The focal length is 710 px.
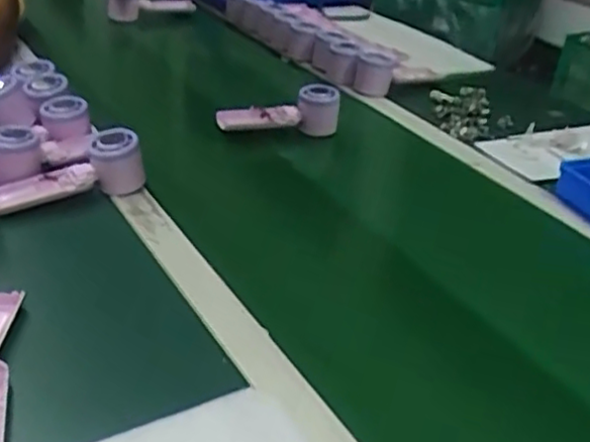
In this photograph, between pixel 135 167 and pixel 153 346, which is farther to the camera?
pixel 135 167

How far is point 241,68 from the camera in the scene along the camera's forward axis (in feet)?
4.625

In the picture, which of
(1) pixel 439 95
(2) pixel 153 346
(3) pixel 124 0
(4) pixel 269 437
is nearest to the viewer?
(4) pixel 269 437

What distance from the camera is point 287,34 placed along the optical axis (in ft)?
4.279

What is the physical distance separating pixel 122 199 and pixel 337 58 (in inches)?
22.48

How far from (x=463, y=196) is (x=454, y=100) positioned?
0.203 meters

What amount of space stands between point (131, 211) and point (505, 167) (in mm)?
501

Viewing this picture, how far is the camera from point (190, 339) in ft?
1.975

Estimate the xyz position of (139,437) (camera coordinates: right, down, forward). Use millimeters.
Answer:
(-107, 150, 485)

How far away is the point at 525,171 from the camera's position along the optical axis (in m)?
0.934

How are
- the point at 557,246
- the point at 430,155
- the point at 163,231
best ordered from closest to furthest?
the point at 163,231 → the point at 557,246 → the point at 430,155

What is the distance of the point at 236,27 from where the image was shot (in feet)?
4.789

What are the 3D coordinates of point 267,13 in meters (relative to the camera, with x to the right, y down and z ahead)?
(-0.055, -0.406, 1.380)

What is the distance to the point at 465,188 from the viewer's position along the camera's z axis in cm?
101.7

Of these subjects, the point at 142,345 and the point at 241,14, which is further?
the point at 241,14

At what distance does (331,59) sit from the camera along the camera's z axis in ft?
4.018

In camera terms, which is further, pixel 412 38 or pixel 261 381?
pixel 412 38

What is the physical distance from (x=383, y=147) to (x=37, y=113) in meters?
0.546

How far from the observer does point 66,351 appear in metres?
0.642

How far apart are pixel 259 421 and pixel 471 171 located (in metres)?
0.581

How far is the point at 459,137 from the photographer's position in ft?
3.345

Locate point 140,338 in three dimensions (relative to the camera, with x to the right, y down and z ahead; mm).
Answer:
(-136, 104, 618)

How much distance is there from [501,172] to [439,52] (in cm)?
66.1
